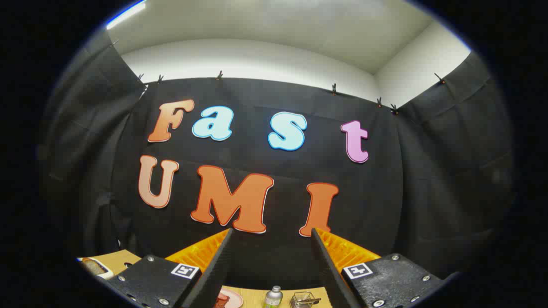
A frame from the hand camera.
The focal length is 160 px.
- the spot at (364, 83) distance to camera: 170.6 centimeters
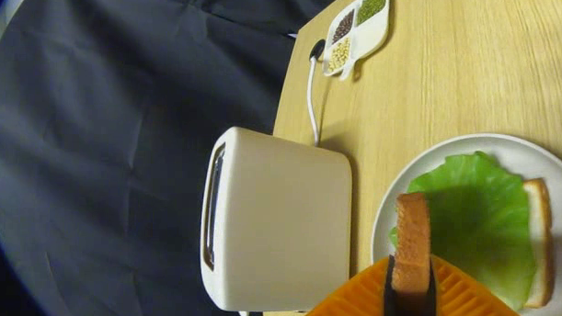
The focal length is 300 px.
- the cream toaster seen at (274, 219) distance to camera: 29.5 centimeters
